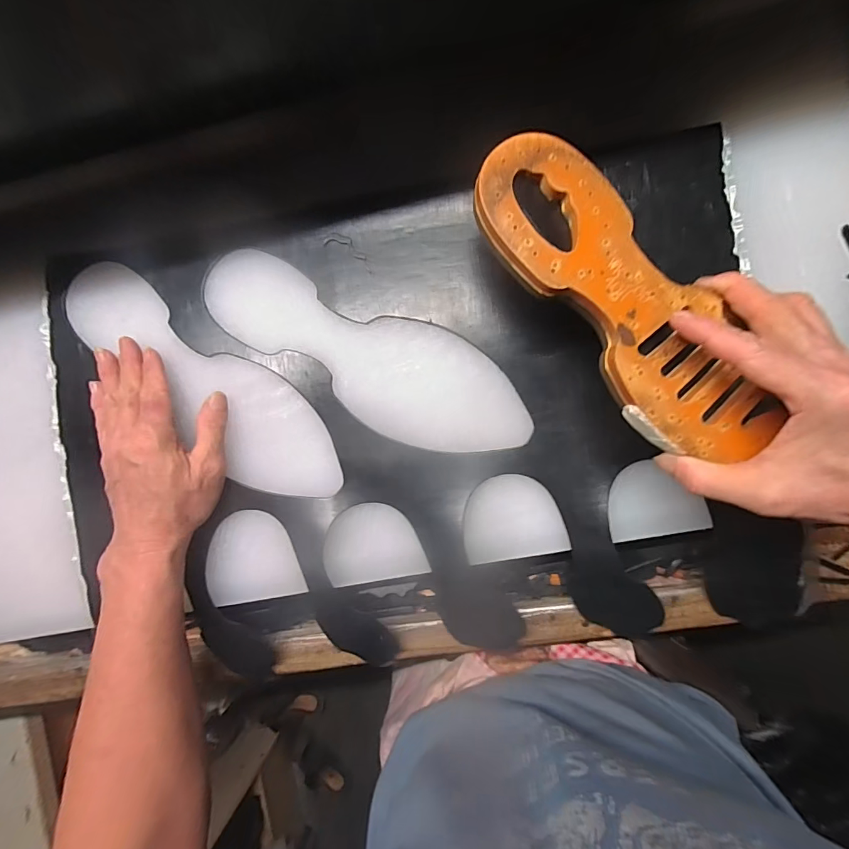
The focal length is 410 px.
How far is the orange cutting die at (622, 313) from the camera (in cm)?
26.2
